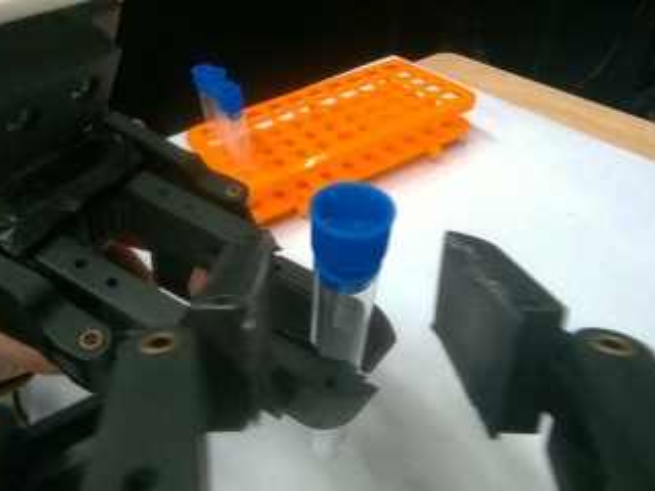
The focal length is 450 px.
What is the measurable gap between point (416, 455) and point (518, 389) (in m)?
0.169

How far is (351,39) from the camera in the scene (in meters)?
1.242

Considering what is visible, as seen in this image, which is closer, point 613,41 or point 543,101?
point 543,101

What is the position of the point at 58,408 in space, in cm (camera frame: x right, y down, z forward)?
(-16.2, 9.8, 26.0)

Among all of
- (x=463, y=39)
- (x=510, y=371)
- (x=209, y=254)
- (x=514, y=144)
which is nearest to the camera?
(x=510, y=371)

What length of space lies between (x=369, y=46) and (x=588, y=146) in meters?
1.045

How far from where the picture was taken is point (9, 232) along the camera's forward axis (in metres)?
0.112

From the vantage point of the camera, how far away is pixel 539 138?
42.3cm

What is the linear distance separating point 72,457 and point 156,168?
0.104 metres

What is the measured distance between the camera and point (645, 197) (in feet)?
1.142

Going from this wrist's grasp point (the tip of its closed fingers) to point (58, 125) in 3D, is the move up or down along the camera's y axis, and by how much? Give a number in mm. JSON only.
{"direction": "up", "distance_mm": 42}

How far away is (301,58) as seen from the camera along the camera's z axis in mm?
1129

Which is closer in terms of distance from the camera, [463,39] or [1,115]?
[1,115]

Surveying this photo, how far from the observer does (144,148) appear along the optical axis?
14.6cm

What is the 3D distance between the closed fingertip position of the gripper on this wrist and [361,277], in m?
0.026

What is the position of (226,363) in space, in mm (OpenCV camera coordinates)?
(-17, 20, 74)

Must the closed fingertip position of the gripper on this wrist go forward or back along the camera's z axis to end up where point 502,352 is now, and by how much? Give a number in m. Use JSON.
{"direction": "back", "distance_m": 0.035}

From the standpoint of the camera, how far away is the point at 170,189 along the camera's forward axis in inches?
5.47

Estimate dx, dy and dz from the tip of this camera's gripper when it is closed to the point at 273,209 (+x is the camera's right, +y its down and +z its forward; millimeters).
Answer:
(-48, -35, 238)

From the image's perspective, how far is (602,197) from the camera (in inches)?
13.89

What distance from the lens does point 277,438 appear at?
236 mm

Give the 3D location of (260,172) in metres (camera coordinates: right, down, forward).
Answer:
(-0.051, -0.056, 0.339)

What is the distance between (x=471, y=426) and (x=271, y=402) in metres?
0.154

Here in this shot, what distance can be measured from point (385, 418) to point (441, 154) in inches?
10.37

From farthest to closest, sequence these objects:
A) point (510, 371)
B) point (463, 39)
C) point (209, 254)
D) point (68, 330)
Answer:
point (463, 39) → point (209, 254) → point (68, 330) → point (510, 371)

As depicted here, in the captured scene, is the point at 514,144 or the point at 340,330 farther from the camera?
the point at 514,144

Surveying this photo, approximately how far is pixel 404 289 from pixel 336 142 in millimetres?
135
